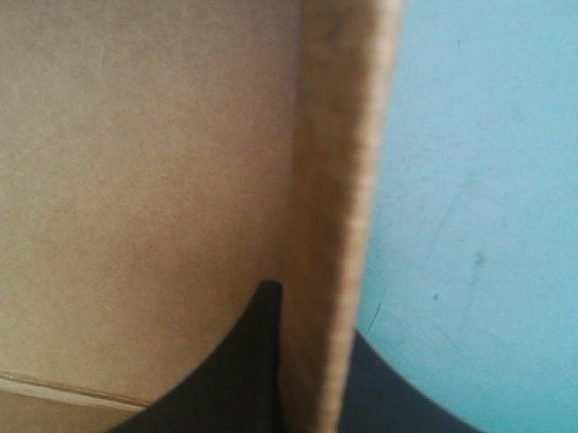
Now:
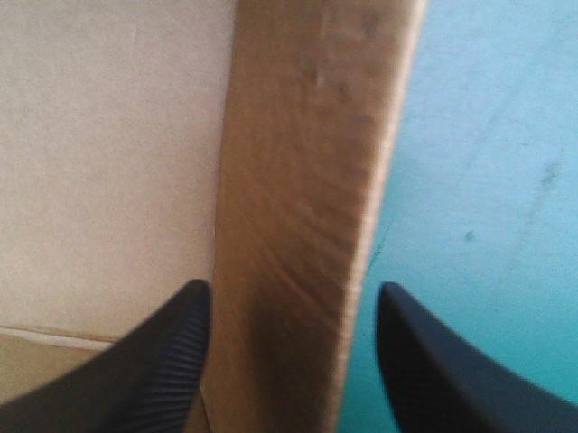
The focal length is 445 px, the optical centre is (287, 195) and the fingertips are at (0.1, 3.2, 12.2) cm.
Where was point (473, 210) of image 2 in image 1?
[436, 281]
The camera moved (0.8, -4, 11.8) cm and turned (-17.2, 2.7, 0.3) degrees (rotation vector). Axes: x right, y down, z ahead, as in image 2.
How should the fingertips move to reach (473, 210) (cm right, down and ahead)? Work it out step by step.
In image 1: (436, 281)
Lens distortion: small
Corrected for the turn = (436, 281) rotated by (17.2, -2.7, -0.3) degrees = (411, 145)
Shift in y = 145 - 210 = -65 px
Pixels from centre = 145 - 195 = -50 px
Depth = (focal length * move down - pixels from centre * move ahead) / shift = (445 * (-4) - (-50) * 11.8) / (-65) = (-1780 - (-590)) / (-65) = -1190 / (-65) = 18.3 cm
Right of the camera = (x - centre x) * depth / focal length = (473 - 287) * 18.3 / 445 = 7.6 cm
Down from the camera = (y - centre y) * depth / focal length = (210 - 195) * 18.3 / 445 = 0.6 cm
Offset = (right, down, depth) - fingertips = (7.6, 0.6, 18.3) - (0.1, 3.2, 12.2) = (7.5, -2.6, 6.1) cm
Would closing now pinch that exact spot? no
